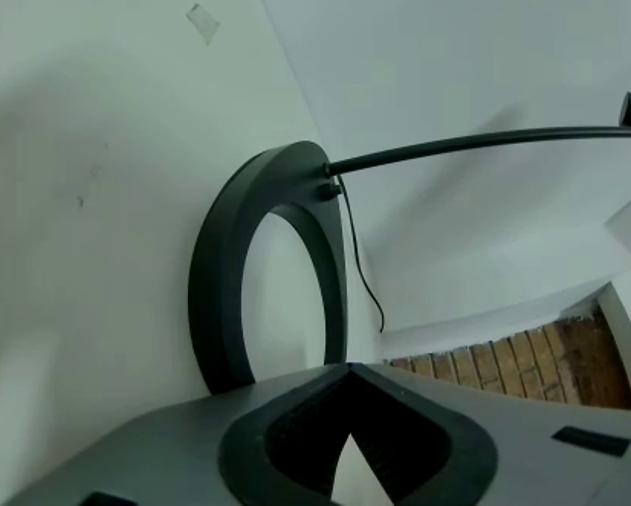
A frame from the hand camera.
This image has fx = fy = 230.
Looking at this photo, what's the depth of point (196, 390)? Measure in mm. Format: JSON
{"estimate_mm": 67}
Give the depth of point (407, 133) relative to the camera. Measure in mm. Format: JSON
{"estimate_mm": 267}
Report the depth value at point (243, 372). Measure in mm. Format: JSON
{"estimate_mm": 92}
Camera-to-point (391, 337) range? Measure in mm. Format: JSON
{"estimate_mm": 466}
